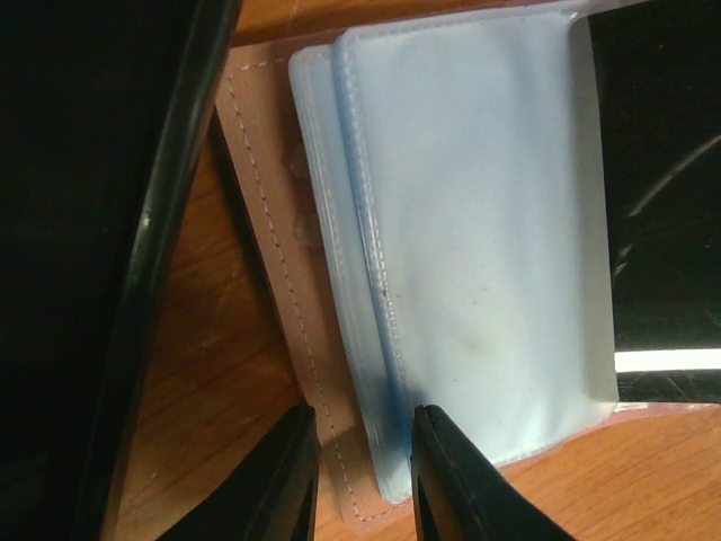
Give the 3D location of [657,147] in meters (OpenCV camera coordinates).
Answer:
(0.059, -0.024, 0.085)

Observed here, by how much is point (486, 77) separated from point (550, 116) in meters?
0.017

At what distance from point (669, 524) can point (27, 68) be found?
19.4 centimetres

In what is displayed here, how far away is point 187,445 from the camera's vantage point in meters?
0.092

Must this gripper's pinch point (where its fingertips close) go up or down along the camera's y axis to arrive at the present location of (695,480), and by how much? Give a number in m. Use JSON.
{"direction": "down", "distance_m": 0.028}

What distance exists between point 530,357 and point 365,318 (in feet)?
0.129

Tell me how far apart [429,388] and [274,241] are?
44mm

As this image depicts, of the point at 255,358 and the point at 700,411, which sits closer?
the point at 255,358

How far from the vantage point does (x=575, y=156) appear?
8.9 centimetres

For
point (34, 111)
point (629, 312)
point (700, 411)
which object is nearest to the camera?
point (34, 111)

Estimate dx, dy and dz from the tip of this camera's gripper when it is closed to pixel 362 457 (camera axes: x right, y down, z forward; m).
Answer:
(0.000, 0.008, 0.006)

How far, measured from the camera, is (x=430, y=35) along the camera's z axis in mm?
74

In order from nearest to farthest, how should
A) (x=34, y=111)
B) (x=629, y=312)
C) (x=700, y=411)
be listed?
1. (x=34, y=111)
2. (x=629, y=312)
3. (x=700, y=411)

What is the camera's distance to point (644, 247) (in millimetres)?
91

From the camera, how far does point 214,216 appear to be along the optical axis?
0.084m

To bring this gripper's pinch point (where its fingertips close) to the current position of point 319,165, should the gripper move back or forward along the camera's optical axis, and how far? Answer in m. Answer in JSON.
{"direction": "back", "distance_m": 0.022}

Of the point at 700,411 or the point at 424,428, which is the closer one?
the point at 424,428

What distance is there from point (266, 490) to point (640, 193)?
88mm

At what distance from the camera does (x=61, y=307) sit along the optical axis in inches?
3.15

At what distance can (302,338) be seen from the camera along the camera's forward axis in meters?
0.091

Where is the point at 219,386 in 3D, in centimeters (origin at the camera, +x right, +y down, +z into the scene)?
(-2.8, 2.4, 9.1)

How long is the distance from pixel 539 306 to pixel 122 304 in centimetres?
7.9

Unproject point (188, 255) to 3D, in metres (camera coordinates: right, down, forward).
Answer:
(-0.032, -0.003, 0.084)

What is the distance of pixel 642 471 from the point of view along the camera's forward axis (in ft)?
0.410

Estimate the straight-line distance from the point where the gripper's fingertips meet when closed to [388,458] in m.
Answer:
0.008

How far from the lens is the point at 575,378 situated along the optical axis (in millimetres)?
101
